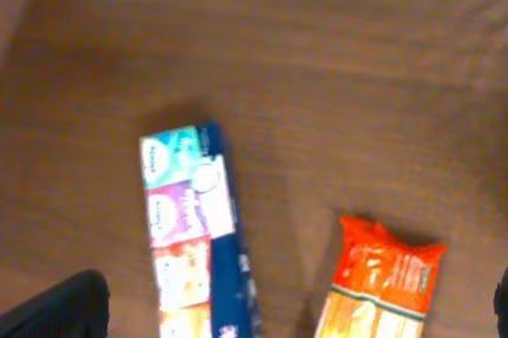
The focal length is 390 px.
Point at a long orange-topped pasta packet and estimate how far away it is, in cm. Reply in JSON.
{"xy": [380, 295], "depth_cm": 32.5}
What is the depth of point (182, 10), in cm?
49.1
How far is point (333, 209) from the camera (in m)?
0.388
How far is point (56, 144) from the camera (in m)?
0.448
